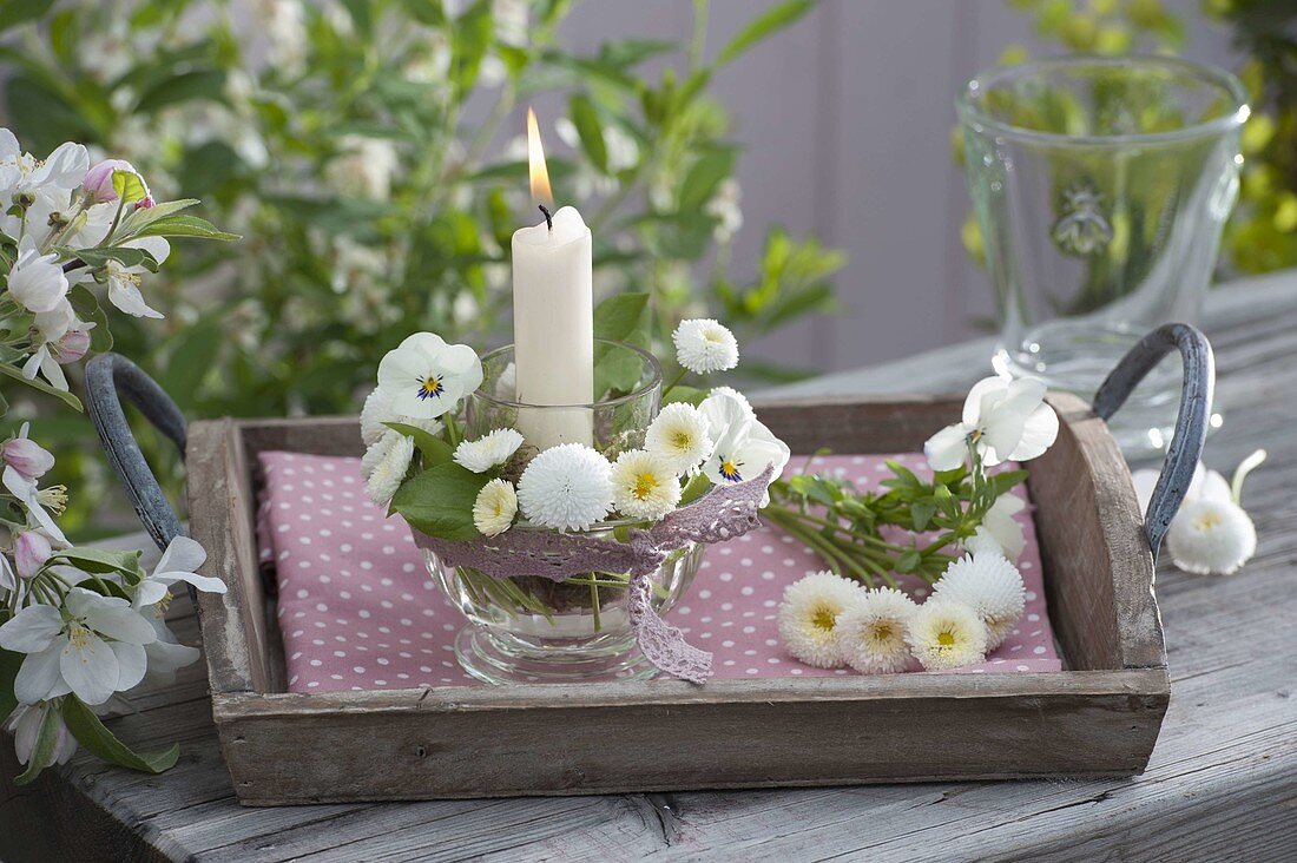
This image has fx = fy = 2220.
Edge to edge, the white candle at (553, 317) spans 2.3 cm.
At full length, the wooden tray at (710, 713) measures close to 28.4 cm.
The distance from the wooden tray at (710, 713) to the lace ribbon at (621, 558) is 5.3 cm.
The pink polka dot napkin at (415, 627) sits 72.8 cm from the camera.
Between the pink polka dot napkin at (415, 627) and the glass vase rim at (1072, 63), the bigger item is the pink polka dot napkin.
